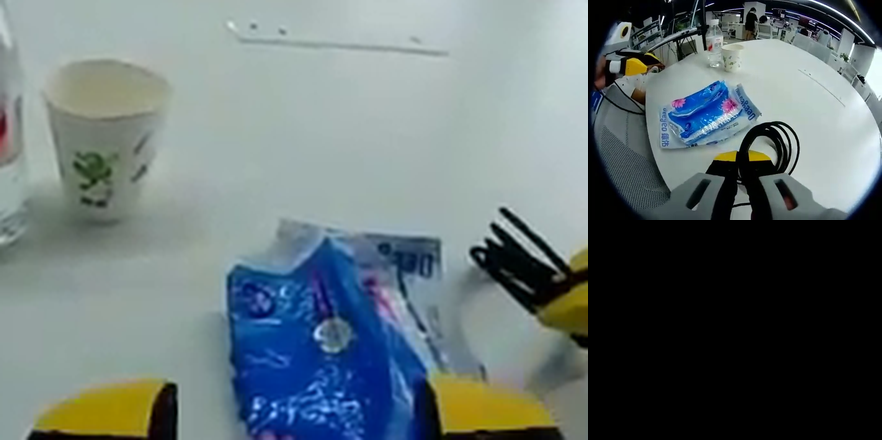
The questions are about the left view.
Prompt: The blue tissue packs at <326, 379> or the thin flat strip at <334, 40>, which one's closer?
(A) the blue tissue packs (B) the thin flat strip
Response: (A)

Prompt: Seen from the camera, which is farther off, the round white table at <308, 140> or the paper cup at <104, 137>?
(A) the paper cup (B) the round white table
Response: (B)

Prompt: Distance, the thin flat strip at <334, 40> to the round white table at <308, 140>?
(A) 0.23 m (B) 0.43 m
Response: (A)

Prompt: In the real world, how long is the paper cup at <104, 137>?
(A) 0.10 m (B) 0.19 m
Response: (A)

